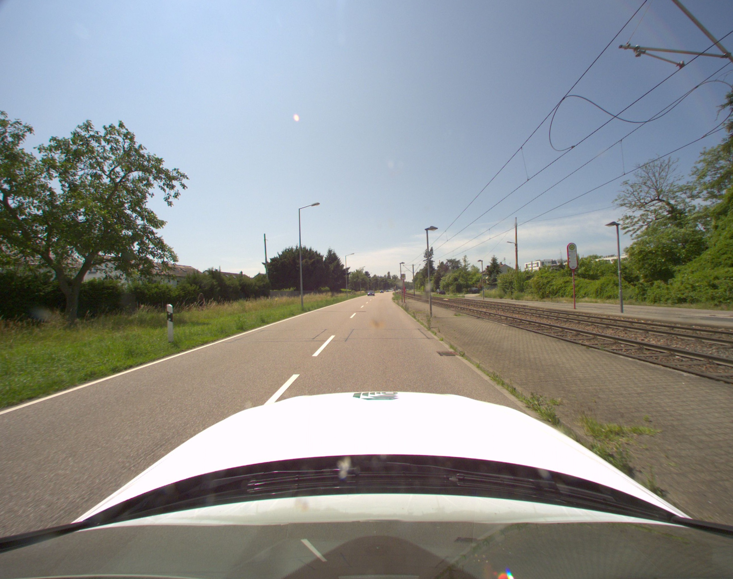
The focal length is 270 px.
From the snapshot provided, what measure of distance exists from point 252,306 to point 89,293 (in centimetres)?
896

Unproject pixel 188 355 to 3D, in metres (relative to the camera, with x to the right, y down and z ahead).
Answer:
(-4.67, 1.69, 6.99)

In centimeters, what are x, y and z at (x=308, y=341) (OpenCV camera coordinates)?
(-193, 162, 844)

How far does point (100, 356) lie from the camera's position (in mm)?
6279

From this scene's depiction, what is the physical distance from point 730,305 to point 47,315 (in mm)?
35845

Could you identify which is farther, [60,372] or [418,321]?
[418,321]

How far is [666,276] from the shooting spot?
24789 mm

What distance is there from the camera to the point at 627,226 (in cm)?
3054

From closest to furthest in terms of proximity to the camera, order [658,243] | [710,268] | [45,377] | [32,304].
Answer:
[45,377] → [32,304] → [710,268] → [658,243]

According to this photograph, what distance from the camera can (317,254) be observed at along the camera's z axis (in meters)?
64.8

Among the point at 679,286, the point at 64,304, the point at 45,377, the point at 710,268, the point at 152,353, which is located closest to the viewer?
the point at 45,377

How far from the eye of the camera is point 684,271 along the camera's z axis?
21.3m

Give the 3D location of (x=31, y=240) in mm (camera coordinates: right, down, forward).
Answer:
(-15160, -2083, 12226)

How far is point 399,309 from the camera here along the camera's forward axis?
72.5 feet

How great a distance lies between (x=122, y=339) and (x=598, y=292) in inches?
1210

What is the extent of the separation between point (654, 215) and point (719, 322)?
28.5 meters

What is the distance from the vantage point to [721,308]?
14.5m

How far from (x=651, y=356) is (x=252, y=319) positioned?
572 inches

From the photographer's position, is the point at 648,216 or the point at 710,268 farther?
the point at 648,216

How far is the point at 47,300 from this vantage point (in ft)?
47.3

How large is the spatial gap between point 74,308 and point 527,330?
67.1ft

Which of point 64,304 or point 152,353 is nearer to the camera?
point 152,353

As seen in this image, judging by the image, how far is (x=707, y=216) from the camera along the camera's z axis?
24.1 meters
